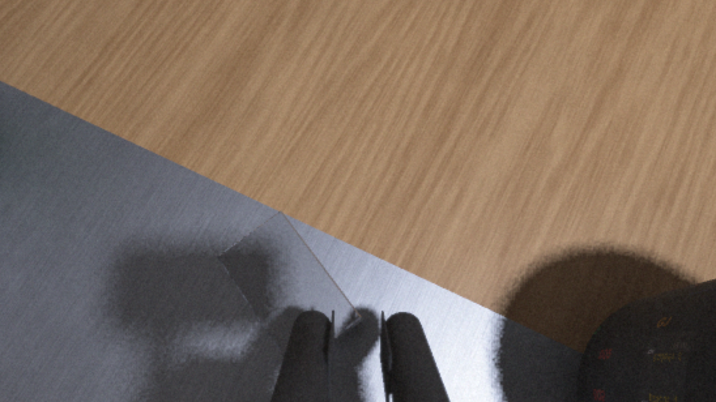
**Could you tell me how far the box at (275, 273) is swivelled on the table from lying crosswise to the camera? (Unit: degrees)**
52

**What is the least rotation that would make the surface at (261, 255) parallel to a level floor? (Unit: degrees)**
0

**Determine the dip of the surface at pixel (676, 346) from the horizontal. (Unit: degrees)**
89

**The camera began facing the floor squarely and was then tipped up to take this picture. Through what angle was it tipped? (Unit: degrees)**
21

